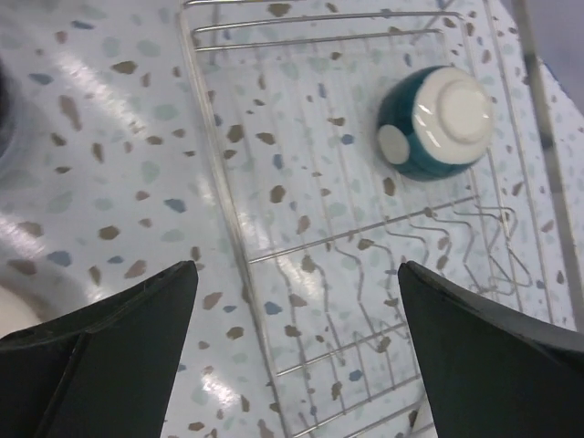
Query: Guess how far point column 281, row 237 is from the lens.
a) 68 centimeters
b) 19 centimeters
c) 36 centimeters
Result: c
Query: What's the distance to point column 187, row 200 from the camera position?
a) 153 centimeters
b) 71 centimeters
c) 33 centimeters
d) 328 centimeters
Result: c
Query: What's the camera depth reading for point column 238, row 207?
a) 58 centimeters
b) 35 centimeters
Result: b
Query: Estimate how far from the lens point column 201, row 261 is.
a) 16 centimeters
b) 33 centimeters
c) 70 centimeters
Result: b
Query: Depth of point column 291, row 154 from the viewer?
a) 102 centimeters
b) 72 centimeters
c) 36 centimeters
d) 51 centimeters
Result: c
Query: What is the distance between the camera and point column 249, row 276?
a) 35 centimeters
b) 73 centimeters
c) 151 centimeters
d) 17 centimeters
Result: a
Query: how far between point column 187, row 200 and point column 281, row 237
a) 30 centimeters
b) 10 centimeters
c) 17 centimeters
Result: b
